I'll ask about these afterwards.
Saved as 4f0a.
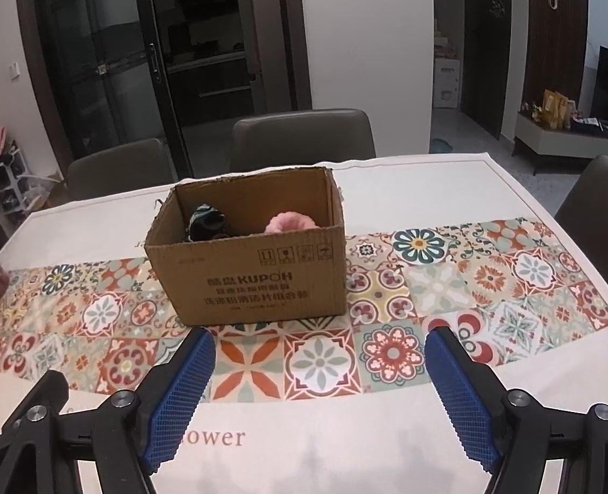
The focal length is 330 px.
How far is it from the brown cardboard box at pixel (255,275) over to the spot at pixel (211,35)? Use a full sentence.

The segment joining the brown cardboard box at pixel (255,275) and the spot at pixel (211,35) has a length of 3.84 meters.

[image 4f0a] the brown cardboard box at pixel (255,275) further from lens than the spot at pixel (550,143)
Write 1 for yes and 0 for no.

0

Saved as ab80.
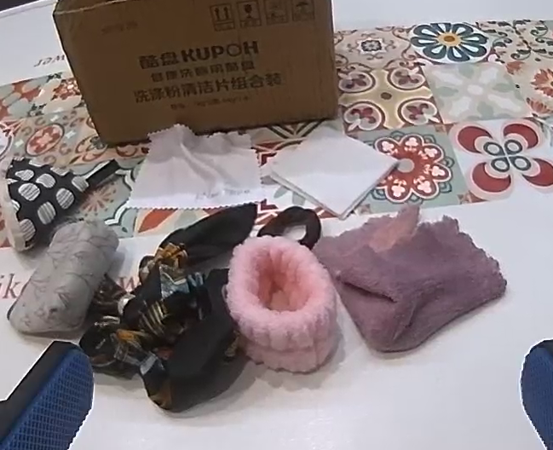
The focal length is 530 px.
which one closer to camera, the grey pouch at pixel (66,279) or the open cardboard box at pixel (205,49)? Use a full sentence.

The grey pouch at pixel (66,279) and the open cardboard box at pixel (205,49) differ in depth, and the closer of them is the grey pouch.

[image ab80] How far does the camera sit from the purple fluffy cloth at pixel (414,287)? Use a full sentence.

The camera is separated from the purple fluffy cloth at pixel (414,287) by 0.32 meters.

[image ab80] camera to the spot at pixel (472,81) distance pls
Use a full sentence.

Along the camera's viewing axis, the spot at pixel (472,81) is 0.50 meters out.

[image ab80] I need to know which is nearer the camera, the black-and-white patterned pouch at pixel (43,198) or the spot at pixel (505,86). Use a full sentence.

Of the spot at pixel (505,86) and the black-and-white patterned pouch at pixel (43,198), the one nearer the lens is the black-and-white patterned pouch at pixel (43,198).

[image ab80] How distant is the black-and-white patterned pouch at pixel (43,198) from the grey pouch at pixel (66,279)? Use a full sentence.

The distance from the grey pouch at pixel (66,279) to the black-and-white patterned pouch at pixel (43,198) is 0.11 meters.

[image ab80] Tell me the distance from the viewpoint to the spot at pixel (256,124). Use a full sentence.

Relative to the camera, the spot at pixel (256,124) sits at a depth of 0.49 meters.

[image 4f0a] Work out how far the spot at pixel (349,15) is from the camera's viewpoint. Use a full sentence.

The camera is separated from the spot at pixel (349,15) by 1.20 meters.

